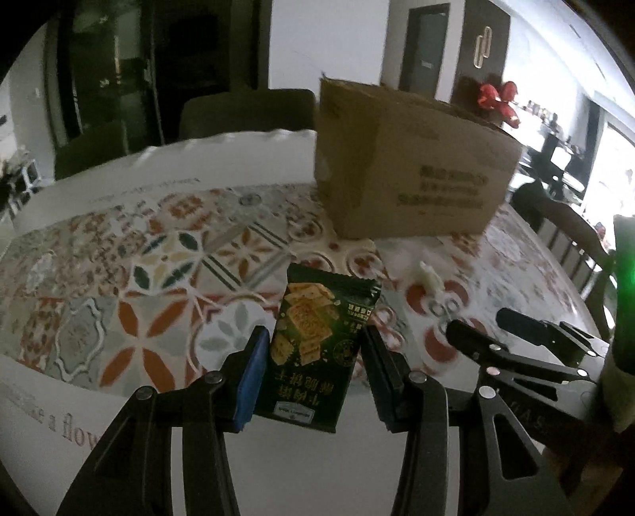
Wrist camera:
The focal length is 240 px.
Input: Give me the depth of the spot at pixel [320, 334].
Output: 116 mm.
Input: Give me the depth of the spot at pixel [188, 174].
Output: 361 mm.
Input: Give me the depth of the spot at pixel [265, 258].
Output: 234 mm.
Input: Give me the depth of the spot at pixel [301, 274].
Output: 128 mm.
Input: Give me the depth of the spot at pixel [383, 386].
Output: 79 mm.
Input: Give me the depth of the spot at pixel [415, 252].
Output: 255 mm.
